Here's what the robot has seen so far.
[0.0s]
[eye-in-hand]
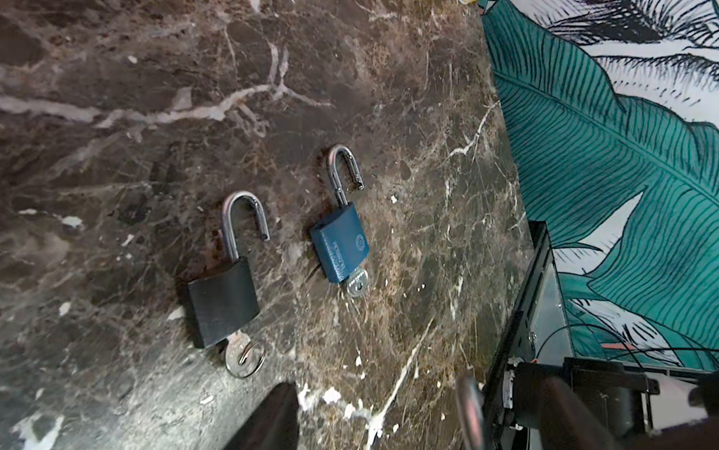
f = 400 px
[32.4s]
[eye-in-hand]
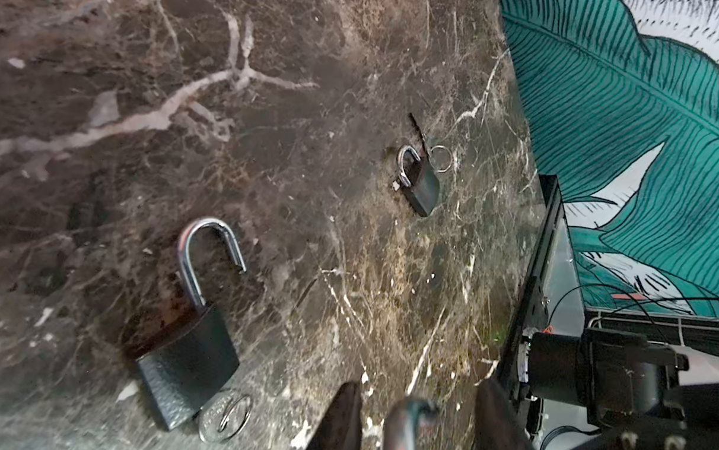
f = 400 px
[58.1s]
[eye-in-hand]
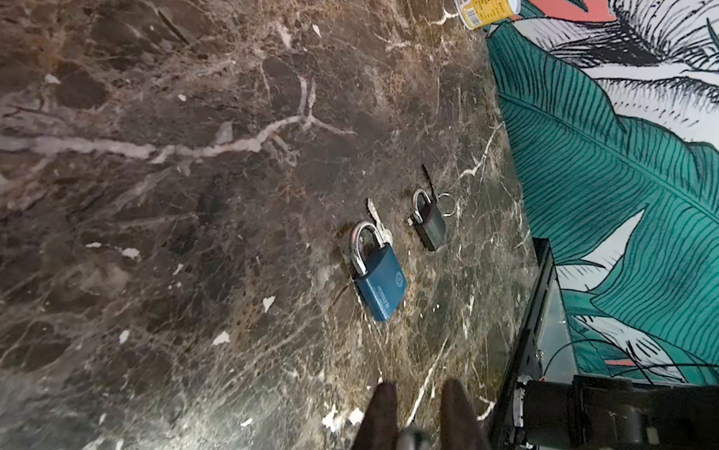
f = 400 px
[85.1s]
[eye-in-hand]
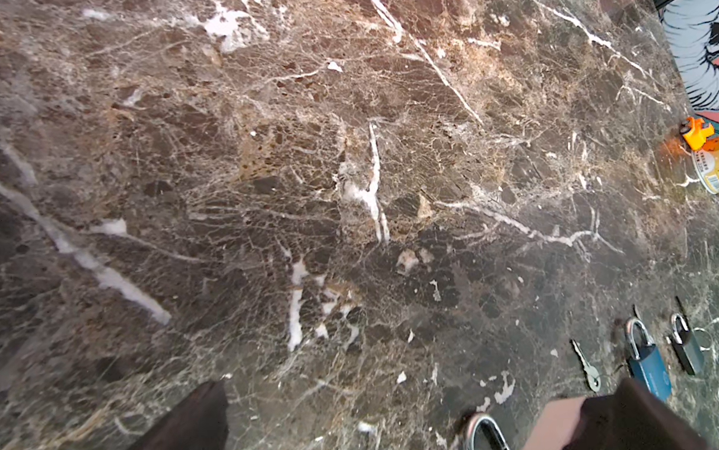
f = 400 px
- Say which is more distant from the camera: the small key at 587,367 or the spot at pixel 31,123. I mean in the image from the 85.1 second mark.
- The small key at 587,367
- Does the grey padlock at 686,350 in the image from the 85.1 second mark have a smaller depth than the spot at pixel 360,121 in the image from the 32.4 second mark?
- No
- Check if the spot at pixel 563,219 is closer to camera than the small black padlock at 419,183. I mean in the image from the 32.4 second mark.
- No
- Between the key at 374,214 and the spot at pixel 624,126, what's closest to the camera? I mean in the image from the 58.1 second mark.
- The key at 374,214
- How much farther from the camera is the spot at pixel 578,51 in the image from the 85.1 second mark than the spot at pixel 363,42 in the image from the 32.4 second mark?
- 6.4 inches
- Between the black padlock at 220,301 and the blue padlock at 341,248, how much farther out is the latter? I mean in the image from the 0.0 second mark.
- Roughly 2.3 inches
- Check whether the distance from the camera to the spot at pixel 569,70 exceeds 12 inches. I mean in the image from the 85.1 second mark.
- Yes
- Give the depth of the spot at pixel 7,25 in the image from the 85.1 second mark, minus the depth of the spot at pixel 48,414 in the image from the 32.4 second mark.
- 1.4 inches
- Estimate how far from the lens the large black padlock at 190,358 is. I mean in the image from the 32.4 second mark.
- Roughly 6.3 inches
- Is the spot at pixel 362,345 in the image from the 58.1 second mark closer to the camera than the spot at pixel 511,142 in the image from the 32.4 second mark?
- Yes
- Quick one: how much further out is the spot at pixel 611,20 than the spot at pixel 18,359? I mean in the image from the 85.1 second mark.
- Roughly 12.6 inches
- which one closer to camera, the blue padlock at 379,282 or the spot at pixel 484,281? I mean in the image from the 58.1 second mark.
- The blue padlock at 379,282
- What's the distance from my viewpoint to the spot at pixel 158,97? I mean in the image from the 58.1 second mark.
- Roughly 7.2 inches
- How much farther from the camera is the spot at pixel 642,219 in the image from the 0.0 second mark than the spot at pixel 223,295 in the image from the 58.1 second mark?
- 14.8 inches
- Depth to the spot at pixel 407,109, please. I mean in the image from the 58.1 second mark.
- Roughly 13.6 inches
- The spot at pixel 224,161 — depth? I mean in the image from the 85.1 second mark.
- Roughly 8.1 inches
